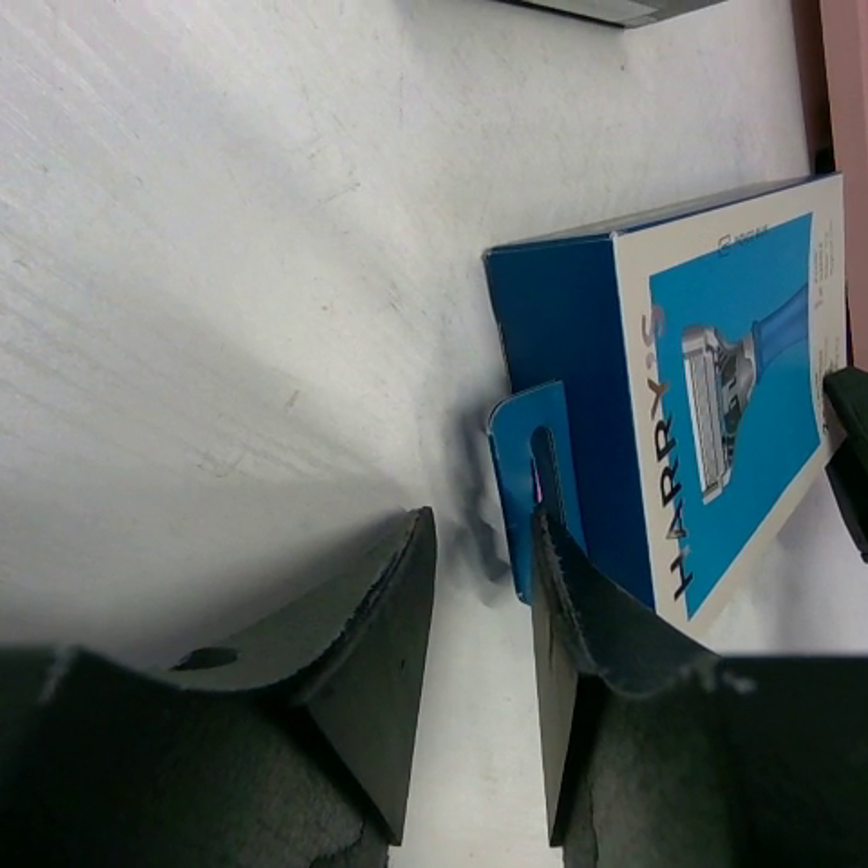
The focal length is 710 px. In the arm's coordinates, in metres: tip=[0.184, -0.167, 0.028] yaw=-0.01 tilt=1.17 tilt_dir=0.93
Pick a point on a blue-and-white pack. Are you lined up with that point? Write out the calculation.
Blue-and-white pack: pixel (675, 335)
Spot straight below the gripper: (441, 518)
Error right in the image ~ 0.043 m
Error up in the image ~ 0.041 m
Image right, in the arm's axes = (cos(yaw), sin(yaw)) = (cos(-0.01), sin(-0.01)) = (1.000, -0.010)
Image up, in the arm's axes = (-sin(yaw), cos(yaw)) = (0.010, 1.000)
Move = error right * image right + error up * image up = 0.043 * (1.000, -0.010) + 0.041 * (0.010, 1.000) = (0.043, 0.041) m
Goal = tip + move = (0.184, -0.167) + (0.043, 0.041) = (0.227, -0.126) m
Distance to move = sqrt(0.043**2 + 0.041**2) = 0.059 m
Lined up (within 0.02 m)? 0.059 >= 0.02, so no
